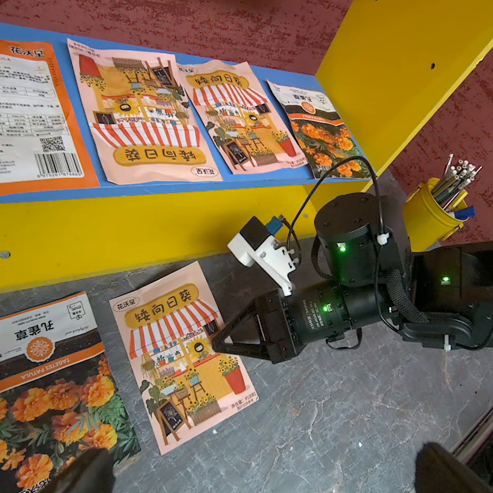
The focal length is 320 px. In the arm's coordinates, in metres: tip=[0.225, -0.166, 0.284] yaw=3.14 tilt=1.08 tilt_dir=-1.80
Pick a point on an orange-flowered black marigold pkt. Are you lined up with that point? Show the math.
Orange-flowered black marigold pkt: pixel (43, 382)
Spot straight below the gripper: (153, 488)
Gap right in the picture ≈ -0.119 m
Gap up in the picture ≈ 0.083 m
Picture right, in the arm's axes = (cos(yaw), sin(yaw)) = (cos(3.14), sin(3.14)) = (-1.000, 0.002)
Picture up, in the arm's axes = (-sin(yaw), cos(yaw)) = (-0.002, -1.000)
Move = gap right × picture right + gap up × picture up = -0.119 × (-1.000, 0.002) + 0.083 × (-0.002, -1.000) = (0.119, -0.083) m
Target = tip + move = (0.225, -0.166) + (0.119, -0.083) = (0.344, -0.249) m
Length of the move = √(0.119² + (-0.083)²) = 0.145 m
Lined up (within 0.02 m)? 0.145 ≥ 0.02, so no
